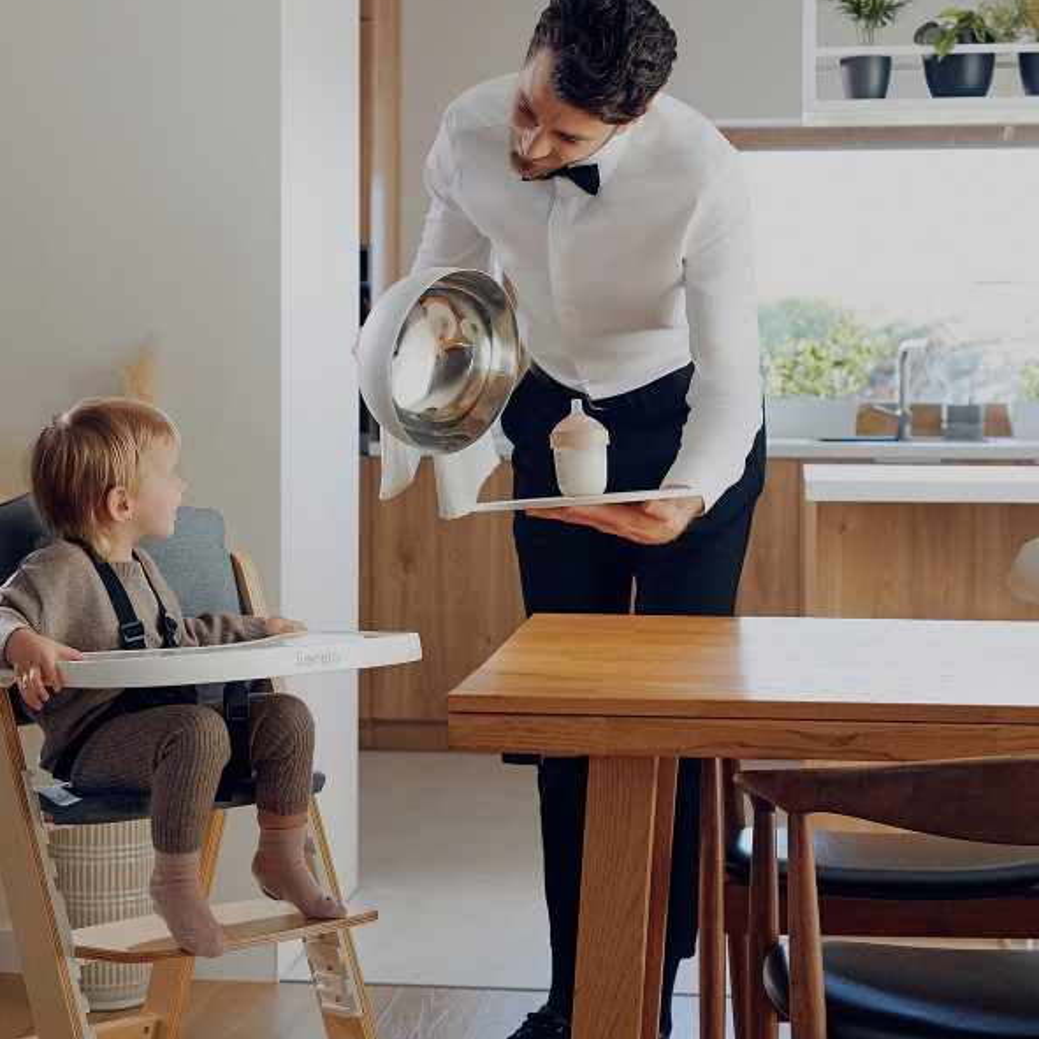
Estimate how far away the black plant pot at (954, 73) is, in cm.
524.2
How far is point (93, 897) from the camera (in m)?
3.186
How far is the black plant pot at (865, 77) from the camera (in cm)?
546.5
